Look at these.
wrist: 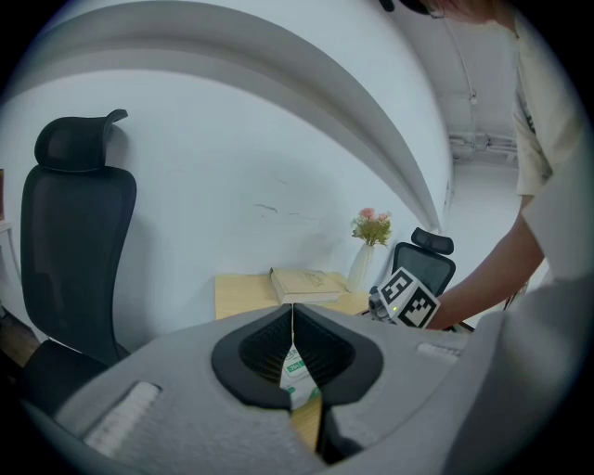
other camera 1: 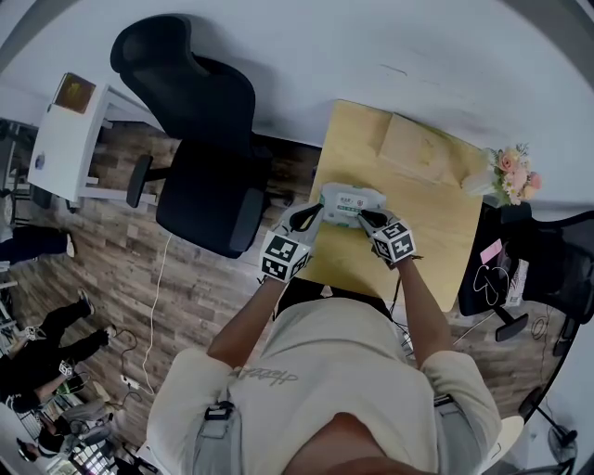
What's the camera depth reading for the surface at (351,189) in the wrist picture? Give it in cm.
It's about 62.9 cm away.
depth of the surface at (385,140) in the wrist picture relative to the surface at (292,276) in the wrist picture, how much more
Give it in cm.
9.8 cm behind.
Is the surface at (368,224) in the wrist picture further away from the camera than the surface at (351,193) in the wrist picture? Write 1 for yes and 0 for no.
0
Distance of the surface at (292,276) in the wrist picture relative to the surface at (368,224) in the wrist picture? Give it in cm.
That's roughly 33.4 cm.
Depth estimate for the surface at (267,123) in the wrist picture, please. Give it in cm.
Estimated at 37.3 cm.
